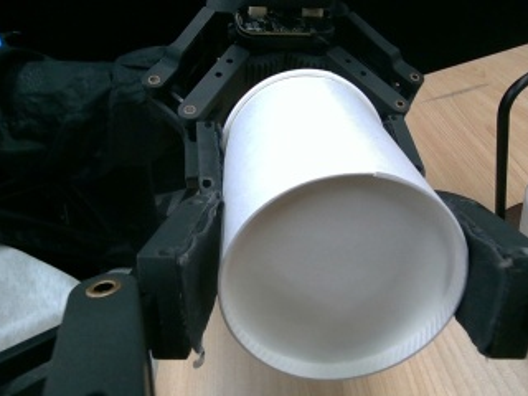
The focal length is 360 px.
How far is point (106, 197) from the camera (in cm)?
37.0
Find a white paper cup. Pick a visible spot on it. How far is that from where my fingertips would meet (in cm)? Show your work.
Where the fingertips would meet: at (324, 218), depth ≈ 11.2 cm
White paper cup: at (344, 268), depth ≈ 7.8 cm
Ahead = object depth - fingertip depth = 7.8 - 11.2 = -3.4 cm
Right of the fingertips ≈ 0.2 cm
Down from the fingertips ≈ 0.9 cm
Total distance = sqrt(ahead^2 + right^2 + down^2) = sqrt((-3.4)^2 + 0.2^2 + 0.9^2) = 3.5 cm
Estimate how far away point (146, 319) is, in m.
0.065
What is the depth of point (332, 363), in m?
0.084
